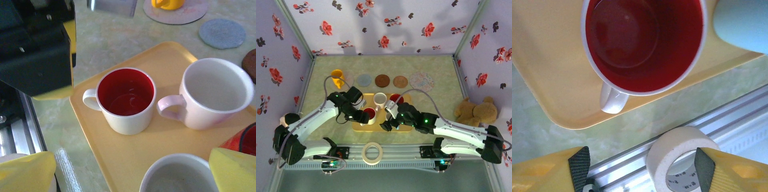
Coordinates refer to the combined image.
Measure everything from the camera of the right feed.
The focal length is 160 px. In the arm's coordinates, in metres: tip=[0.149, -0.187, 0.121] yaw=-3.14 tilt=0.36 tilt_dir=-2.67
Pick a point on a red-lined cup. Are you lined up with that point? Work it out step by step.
Red-lined cup: pixel (644, 40)
Where the gripper would land: (614, 91)
Gap right in the picture ≈ 0.034 m
Gap up in the picture ≈ 0.059 m
Picture right, in the arm's axes = (cos(yaw), sin(yaw)) = (cos(-3.14), sin(-3.14)) = (-1.000, -0.002)
Picture up, in the arm's axes = (-sin(yaw), cos(yaw)) = (0.002, -1.000)
Move = gap right * picture right + gap up * picture up = 0.034 * (-1.000, -0.002) + 0.059 * (0.002, -1.000) = (-0.034, -0.059) m
New position = tip + move = (0.149, -0.187) + (-0.034, -0.059) = (0.115, -0.246) m
Distance to move = sqrt((-0.034)^2 + (-0.059)^2) = 0.068 m
Lined up (within 0.02 m)? 0.068 >= 0.02, so no
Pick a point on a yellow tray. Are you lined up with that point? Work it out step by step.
Yellow tray: pixel (548, 72)
Where the gripper would land: (614, 91)
Gap right in the picture ≈ -0.067 m
Gap up in the picture ≈ 0.028 m
Picture right, in the arm's axes = (cos(yaw), sin(yaw)) = (cos(-3.14), sin(-3.14)) = (-1.000, -0.002)
Picture up, in the arm's axes = (-sin(yaw), cos(yaw)) = (0.002, -1.000)
Move = gap right * picture right + gap up * picture up = -0.067 * (-1.000, -0.002) + 0.028 * (0.002, -1.000) = (0.067, -0.028) m
New position = tip + move = (0.149, -0.187) + (0.067, -0.028) = (0.216, -0.215) m
Distance to move = sqrt(0.067^2 + (-0.028)^2) = 0.073 m
Lined up (within 0.02 m)? 0.073 >= 0.02, so no
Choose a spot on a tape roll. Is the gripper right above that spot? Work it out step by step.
Tape roll: pixel (672, 154)
Where the gripper would land: (614, 91)
Gap right in the picture ≈ 0.070 m
Gap up in the picture ≈ -0.088 m
Picture right, in the arm's axes = (cos(yaw), sin(yaw)) = (cos(-3.14), sin(-3.14)) = (-1.000, -0.002)
Picture up, in the arm's axes = (-sin(yaw), cos(yaw)) = (0.002, -1.000)
Move = gap right * picture right + gap up * picture up = 0.070 * (-1.000, -0.002) + (-0.088) * (0.002, -1.000) = (-0.070, 0.088) m
New position = tip + move = (0.149, -0.187) + (-0.070, 0.088) = (0.079, -0.099) m
Distance to move = sqrt((-0.070)^2 + 0.088^2) = 0.112 m
Lined up (within 0.02 m)? 0.112 >= 0.02, so no
